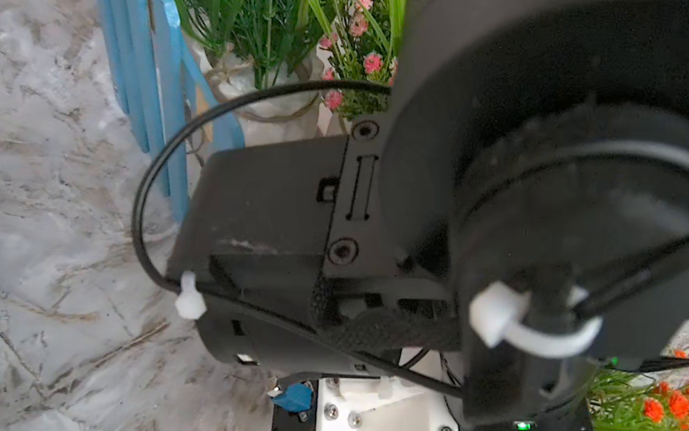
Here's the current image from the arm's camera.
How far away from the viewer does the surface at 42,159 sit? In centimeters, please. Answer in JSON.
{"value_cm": 37.2}
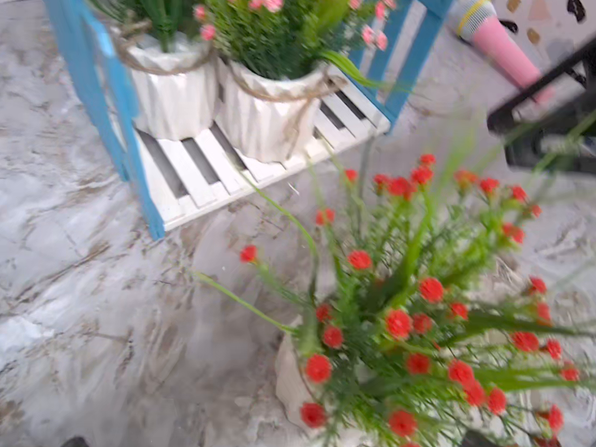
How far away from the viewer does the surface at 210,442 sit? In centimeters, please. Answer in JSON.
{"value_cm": 23.6}
